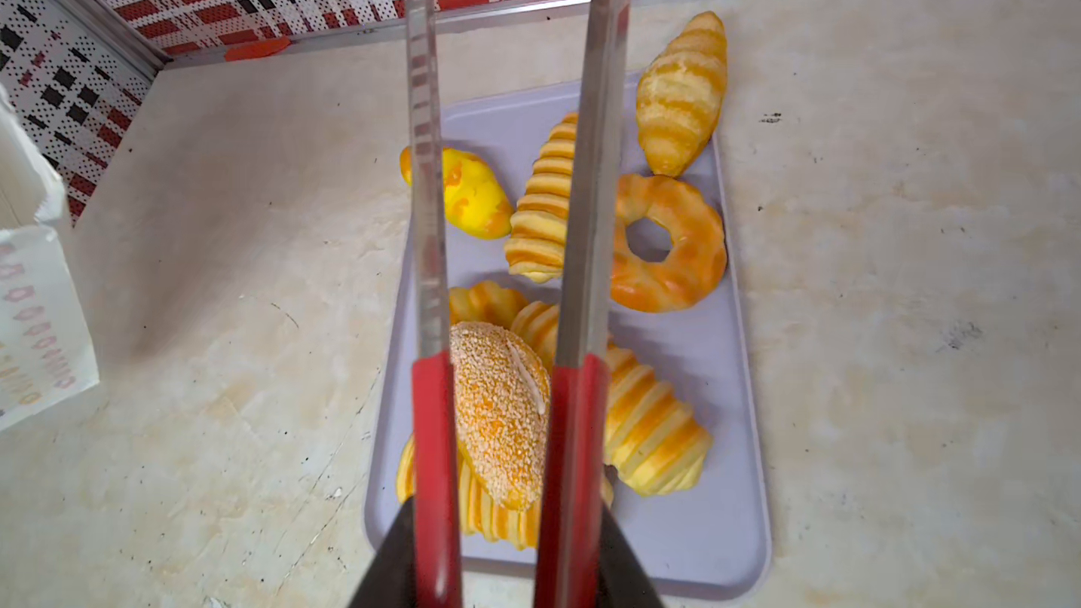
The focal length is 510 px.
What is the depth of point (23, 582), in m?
0.45
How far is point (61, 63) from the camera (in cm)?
69.6
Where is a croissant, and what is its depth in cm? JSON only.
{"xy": [684, 79], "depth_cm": 38.6}
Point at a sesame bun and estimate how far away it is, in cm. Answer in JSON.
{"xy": [503, 387], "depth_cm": 29.0}
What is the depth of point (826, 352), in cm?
33.0
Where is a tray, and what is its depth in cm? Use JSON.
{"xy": [699, 541], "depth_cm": 30.4}
